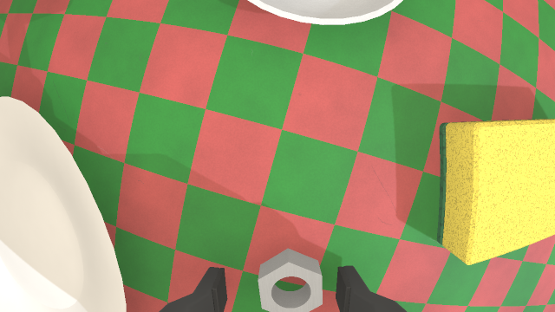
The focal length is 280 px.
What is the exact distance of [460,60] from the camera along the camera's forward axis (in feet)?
0.44

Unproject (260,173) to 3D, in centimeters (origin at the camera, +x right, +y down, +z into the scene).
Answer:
(-0.9, 0.9, 14.4)

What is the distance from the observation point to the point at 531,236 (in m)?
0.11

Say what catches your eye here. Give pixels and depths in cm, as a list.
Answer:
- sponge (495, 186): 10.7 cm
- nut (285, 268): 13.1 cm
- plate (49, 224): 14.6 cm

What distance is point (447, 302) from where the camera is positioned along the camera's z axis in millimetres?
151

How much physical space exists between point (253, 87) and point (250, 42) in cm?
2.4

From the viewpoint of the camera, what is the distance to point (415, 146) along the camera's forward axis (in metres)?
0.14

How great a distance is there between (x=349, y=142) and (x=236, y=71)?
0.07 meters

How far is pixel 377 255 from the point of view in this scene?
0.15m

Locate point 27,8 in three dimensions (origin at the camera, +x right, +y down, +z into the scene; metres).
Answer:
(-0.192, -0.114, 0.134)

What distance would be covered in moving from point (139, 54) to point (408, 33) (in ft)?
0.49

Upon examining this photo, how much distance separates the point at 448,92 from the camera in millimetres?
137

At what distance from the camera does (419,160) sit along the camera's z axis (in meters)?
0.14

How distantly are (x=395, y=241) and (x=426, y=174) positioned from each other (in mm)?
41

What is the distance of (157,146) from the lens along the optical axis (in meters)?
0.14
